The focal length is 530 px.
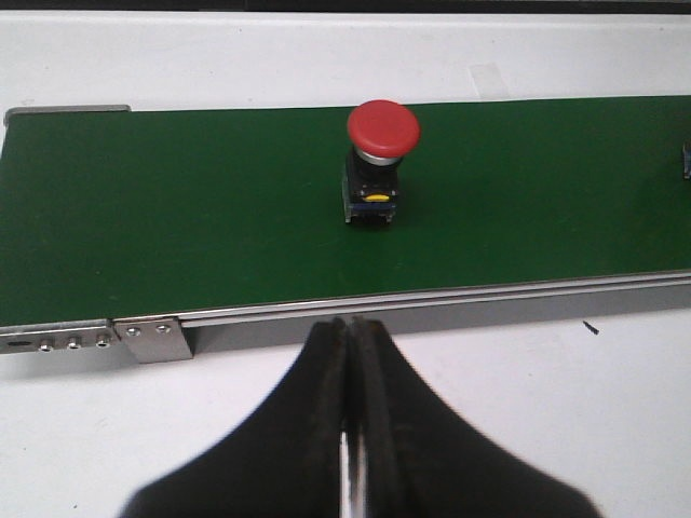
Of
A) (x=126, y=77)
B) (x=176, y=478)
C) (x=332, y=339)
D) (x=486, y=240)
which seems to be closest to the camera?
(x=176, y=478)

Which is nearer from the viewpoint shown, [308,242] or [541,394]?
[308,242]

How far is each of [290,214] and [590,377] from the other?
9.21 inches

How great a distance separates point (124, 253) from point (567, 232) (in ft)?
0.89

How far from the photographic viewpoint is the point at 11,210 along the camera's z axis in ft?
1.02

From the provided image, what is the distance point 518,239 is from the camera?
33.6 centimetres

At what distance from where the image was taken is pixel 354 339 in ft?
0.36

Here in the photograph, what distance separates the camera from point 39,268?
295mm

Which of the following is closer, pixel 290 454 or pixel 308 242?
pixel 290 454

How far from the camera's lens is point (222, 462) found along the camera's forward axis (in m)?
0.07

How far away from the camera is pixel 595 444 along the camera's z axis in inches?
13.58

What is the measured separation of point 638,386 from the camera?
1.207ft

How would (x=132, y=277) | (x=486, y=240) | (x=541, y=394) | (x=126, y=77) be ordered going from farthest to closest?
(x=126, y=77) → (x=541, y=394) → (x=486, y=240) → (x=132, y=277)

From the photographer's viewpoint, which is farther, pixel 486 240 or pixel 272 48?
pixel 272 48

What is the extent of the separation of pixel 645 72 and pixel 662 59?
33 millimetres

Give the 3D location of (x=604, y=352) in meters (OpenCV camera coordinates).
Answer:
(0.183, 0.083, 0.378)

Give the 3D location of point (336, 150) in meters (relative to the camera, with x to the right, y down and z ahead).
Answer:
(-0.007, -0.057, 0.360)

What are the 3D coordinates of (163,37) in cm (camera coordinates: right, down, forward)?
(-16.9, -18.3, 49.3)

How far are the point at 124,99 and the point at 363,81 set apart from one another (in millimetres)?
209

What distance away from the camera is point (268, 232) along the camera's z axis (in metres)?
0.32

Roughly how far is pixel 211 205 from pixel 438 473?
0.931 feet

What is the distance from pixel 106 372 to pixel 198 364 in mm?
56

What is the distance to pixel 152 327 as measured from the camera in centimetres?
29.3
